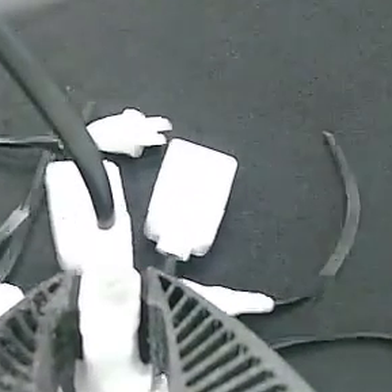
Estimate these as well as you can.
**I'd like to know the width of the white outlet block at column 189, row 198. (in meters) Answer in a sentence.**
In reality, the white outlet block at column 189, row 198 is 0.035 meters wide.

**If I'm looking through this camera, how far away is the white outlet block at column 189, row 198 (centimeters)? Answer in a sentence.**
The z-distance from the camera to the white outlet block at column 189, row 198 is 28.1 centimeters.

